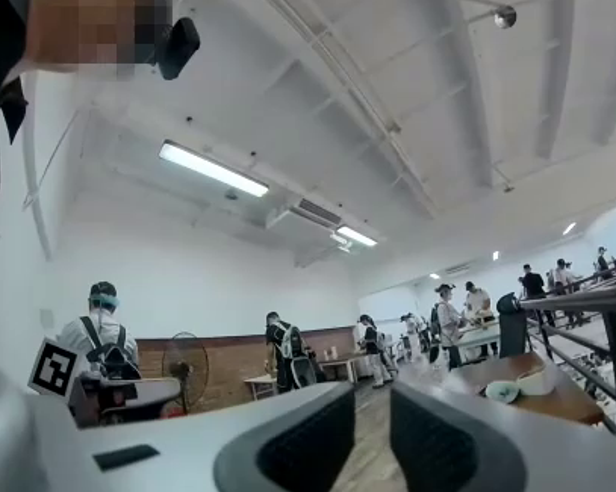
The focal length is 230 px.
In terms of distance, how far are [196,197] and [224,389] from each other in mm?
2675

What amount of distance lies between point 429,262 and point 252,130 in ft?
13.80

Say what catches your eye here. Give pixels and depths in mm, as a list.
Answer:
- table [562,409]: 258 mm
- pouch [501,391]: 482 mm

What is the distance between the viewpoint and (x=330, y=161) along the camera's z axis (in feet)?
10.34

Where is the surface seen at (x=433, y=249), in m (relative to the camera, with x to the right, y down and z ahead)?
(2.750, 0.028, 4.518)

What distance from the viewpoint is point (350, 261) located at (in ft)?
19.63

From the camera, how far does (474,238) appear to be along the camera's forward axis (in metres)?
3.92

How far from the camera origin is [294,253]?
15.950ft

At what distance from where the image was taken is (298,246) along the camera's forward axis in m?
4.91

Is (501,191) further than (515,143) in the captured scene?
Yes

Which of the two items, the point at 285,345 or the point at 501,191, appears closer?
the point at 285,345

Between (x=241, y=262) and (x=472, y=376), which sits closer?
(x=472, y=376)

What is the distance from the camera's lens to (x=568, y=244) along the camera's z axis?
2.87 m

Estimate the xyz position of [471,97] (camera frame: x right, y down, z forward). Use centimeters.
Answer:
(199.7, -206.2, 224.2)

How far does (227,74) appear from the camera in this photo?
199.1 centimetres

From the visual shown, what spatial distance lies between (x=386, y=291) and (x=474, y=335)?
10.571 feet

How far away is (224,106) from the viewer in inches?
90.12

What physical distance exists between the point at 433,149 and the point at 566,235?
3.76m
